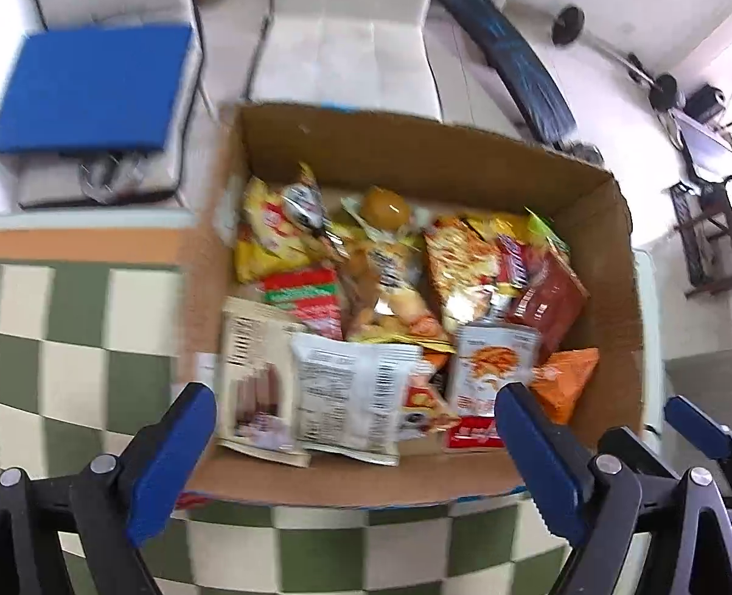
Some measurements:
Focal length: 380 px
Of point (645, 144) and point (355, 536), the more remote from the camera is point (645, 144).
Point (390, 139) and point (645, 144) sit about 82.6in from each other.
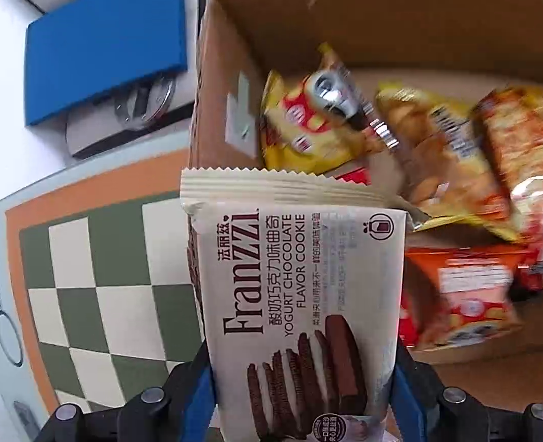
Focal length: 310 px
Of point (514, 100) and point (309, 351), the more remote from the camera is point (514, 100).
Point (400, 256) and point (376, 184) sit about 5.6in from each other.
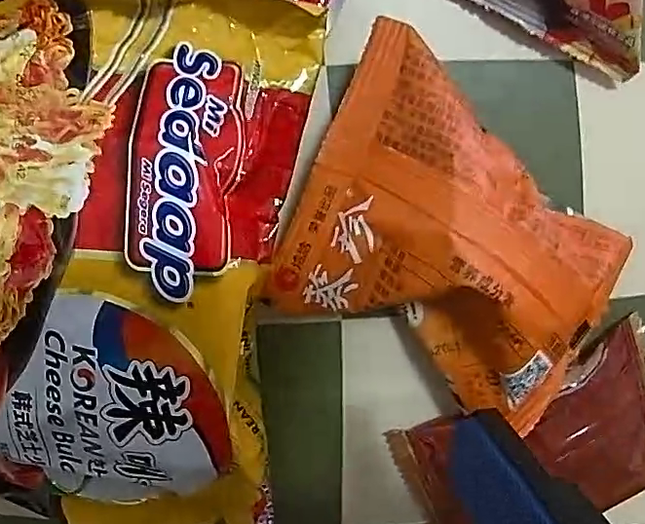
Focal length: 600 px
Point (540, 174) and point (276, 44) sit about 3.5in from each other.
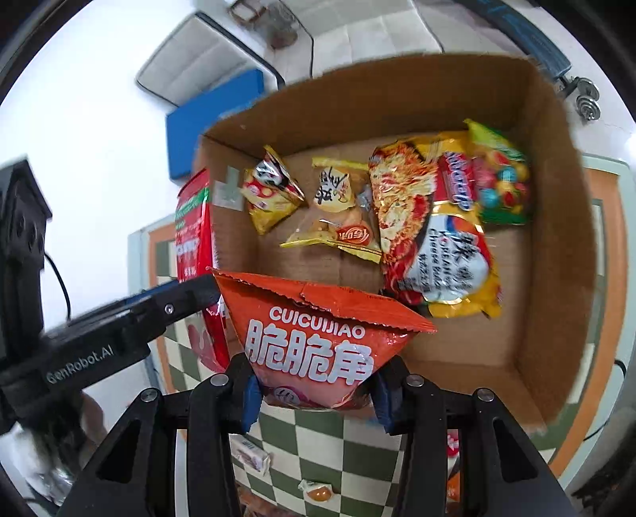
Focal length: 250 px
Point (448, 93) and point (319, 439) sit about 17.0in from each other.
